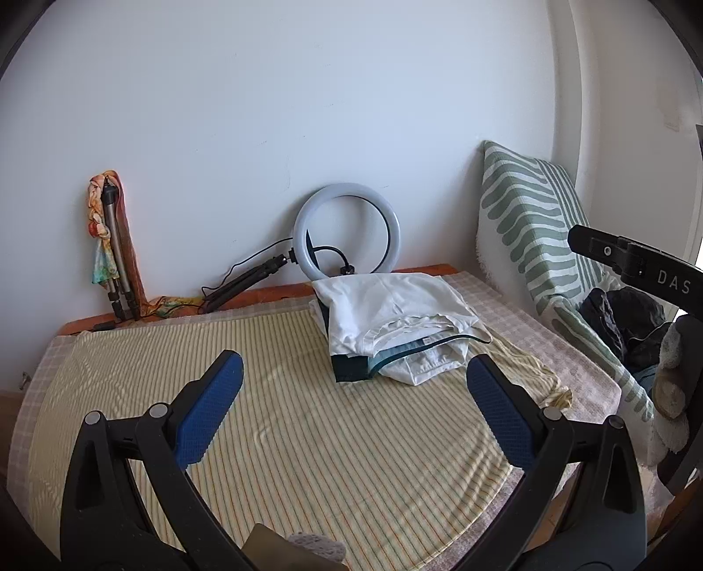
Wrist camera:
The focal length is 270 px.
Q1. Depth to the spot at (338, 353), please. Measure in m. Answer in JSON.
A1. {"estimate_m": 0.361}

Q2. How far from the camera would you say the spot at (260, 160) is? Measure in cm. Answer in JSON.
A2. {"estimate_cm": 48.9}

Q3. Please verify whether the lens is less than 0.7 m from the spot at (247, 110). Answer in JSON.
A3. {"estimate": true}

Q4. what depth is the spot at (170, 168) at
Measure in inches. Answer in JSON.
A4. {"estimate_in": 16.3}

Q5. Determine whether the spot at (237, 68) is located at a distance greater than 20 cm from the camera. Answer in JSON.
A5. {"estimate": true}

